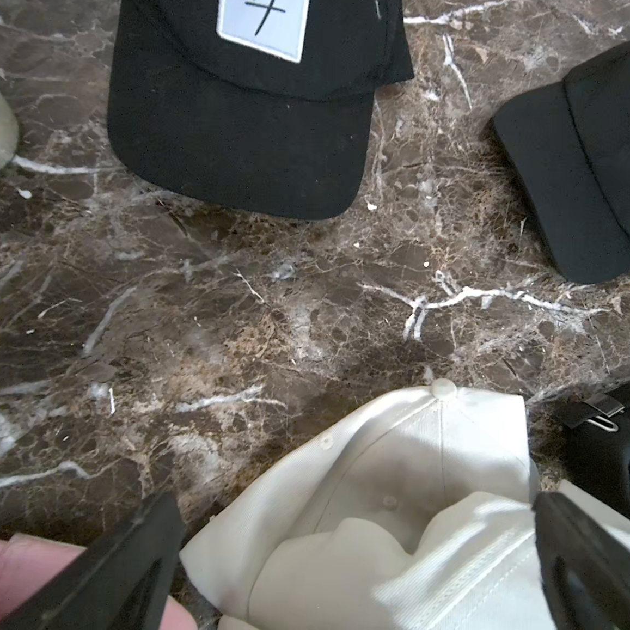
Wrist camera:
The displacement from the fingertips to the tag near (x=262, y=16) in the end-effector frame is 0.053 m to the left, 0.131 m up and 0.194 m forward.
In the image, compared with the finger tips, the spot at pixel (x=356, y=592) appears lower.
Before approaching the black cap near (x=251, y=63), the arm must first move 0.061 m to the left and 0.108 m up.
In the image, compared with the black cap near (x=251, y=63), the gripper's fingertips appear lower.
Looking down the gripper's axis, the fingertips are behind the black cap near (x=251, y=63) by 0.191 m.
